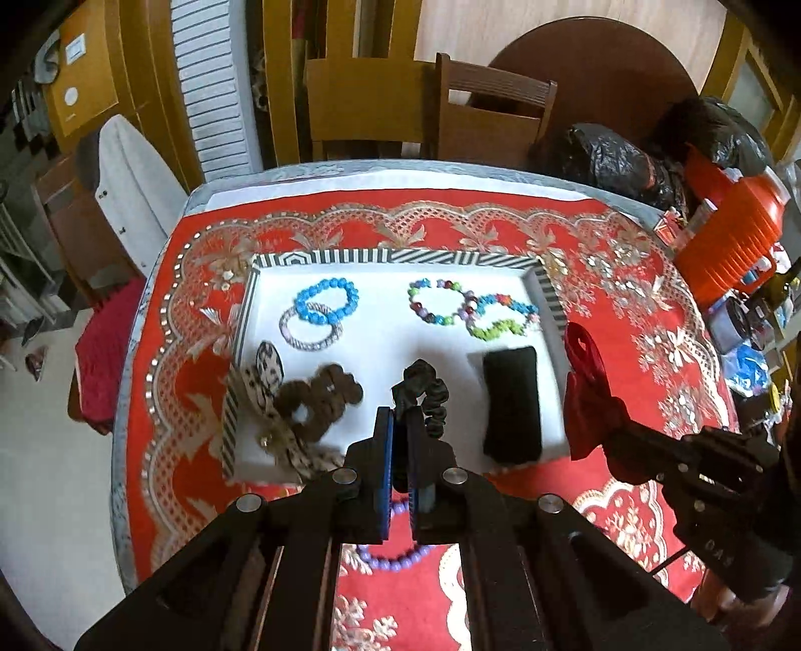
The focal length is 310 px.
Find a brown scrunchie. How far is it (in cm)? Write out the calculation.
Location: (332, 389)
Opposite edges: (301, 380), (337, 420)
Span in pixels = √((337 − 301)² + (420 − 380)²) = 54 px
Actual span ≈ 4.6 cm
Distance = focal length × actual span ÷ span in pixels = 310 × 4.6 ÷ 54 = 26.4 cm
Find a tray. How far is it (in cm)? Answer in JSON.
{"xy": [385, 335], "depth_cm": 30.4}
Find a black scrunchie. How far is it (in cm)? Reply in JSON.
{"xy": [421, 378], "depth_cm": 13.0}
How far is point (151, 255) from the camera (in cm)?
61.5
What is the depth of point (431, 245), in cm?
37.9
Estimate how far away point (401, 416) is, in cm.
11.6
